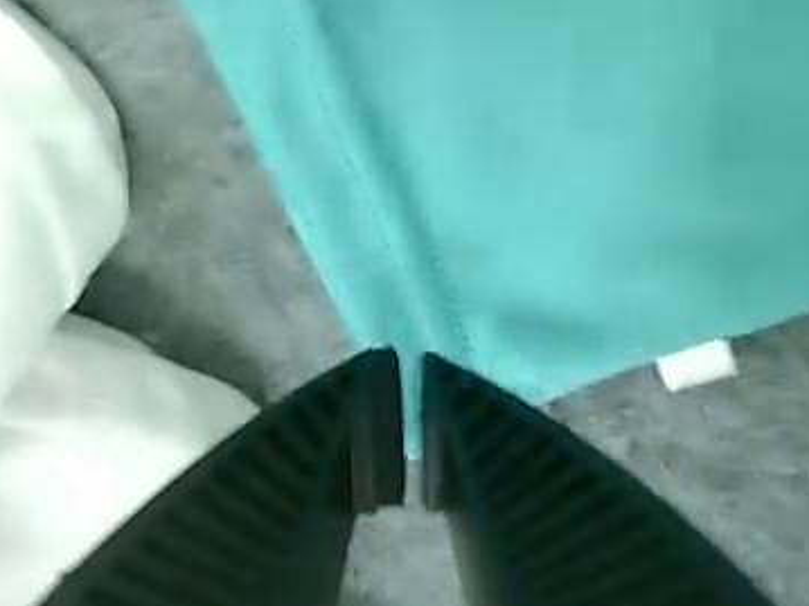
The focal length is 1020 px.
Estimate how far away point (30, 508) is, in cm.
16.5
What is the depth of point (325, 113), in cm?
17.0
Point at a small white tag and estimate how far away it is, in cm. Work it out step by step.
Position in the image: (695, 366)
Edge pixels: (661, 376), (733, 355)
Size in pixels = √((733 - 661)² + (376 - 355)²) = 75 px
True size ≈ 1.4 cm
Depth = focal length · true size / size in pixels = 1020 · 1.4 / 75 = 19.0 cm
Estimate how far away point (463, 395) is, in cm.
12.6
